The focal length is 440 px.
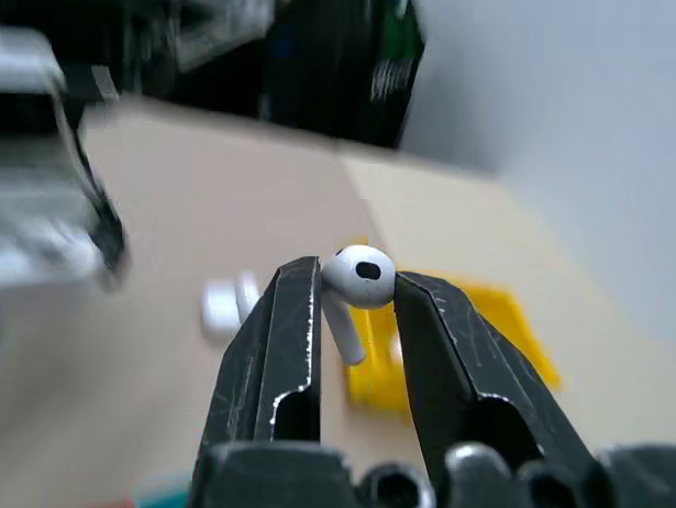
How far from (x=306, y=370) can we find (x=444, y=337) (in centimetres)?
2.3

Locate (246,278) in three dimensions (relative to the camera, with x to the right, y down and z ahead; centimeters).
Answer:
(-9.3, 2.5, 44.3)

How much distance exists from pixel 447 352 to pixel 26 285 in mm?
147

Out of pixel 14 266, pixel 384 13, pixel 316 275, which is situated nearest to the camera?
pixel 316 275

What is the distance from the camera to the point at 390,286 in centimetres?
9.8

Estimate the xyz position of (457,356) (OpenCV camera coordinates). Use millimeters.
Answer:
(18, 15, 65)

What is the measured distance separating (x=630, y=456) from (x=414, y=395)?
37 millimetres

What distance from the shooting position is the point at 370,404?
1.209ft

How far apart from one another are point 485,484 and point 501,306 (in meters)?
0.410

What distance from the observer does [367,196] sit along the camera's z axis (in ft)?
2.243

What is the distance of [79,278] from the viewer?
0.153 metres

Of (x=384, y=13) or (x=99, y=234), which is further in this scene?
(x=384, y=13)

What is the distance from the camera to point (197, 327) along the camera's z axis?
1.241 ft

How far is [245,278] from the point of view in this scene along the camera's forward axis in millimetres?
403

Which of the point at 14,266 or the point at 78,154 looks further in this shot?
the point at 78,154

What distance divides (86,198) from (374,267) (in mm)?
118

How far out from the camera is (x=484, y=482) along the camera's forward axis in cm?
4.8

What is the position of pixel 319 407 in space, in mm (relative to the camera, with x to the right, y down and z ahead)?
(-3, 21, 61)

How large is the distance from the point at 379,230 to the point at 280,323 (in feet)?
1.789

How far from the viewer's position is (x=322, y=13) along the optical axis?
90.6 centimetres

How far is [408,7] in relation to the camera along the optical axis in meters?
0.970

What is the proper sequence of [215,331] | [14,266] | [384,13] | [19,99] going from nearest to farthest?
[14,266] < [19,99] < [215,331] < [384,13]

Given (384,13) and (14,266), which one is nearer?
(14,266)
